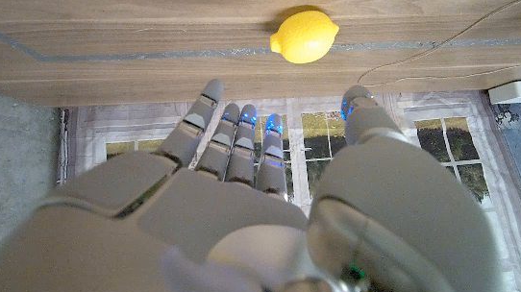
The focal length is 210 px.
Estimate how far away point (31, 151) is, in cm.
55.2
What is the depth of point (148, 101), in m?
0.577
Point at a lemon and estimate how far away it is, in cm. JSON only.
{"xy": [305, 36], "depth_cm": 26.3}
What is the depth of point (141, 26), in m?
0.289
